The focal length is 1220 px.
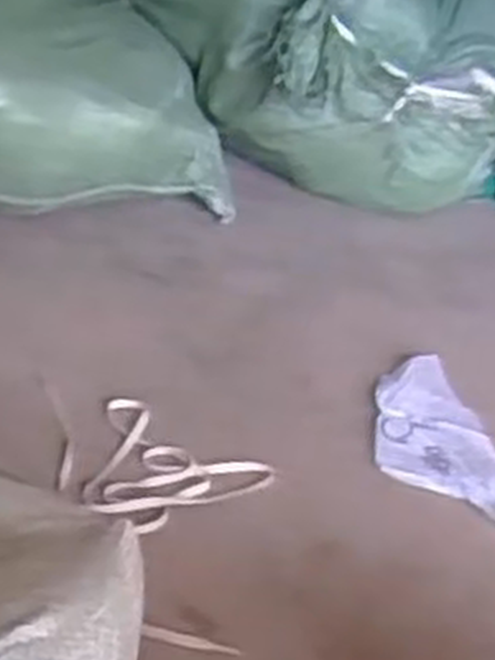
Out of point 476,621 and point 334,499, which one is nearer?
point 476,621

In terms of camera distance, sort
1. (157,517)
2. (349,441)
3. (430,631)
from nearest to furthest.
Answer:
(430,631)
(157,517)
(349,441)

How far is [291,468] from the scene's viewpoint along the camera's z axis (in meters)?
1.080

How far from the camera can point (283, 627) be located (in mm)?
920

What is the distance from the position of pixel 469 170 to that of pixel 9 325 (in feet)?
1.981

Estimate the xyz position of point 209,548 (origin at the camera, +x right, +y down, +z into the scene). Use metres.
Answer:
(-0.029, 0.175, 0.987)

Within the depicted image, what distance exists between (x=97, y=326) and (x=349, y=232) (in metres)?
0.370

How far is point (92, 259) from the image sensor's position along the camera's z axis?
54.64 inches

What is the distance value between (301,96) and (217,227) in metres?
0.220

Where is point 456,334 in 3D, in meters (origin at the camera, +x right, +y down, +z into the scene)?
(0.221, 0.006, 1.282)

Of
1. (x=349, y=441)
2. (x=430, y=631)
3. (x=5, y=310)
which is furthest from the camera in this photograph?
(x=5, y=310)

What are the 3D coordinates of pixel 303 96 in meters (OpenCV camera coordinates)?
(0.061, -0.252, 1.319)

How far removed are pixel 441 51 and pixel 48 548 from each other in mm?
955

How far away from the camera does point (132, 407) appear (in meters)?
1.135

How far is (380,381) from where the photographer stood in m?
1.207

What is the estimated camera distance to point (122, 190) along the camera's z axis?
1.414m

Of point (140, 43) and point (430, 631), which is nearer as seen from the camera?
point (430, 631)

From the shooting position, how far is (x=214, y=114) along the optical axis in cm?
148.5

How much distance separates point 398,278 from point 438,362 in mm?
184

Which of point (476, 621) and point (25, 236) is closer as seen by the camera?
point (476, 621)

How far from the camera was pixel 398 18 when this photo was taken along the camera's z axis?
4.577 feet

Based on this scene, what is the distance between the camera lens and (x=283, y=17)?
137.6cm

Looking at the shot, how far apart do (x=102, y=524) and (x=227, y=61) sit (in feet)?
2.745
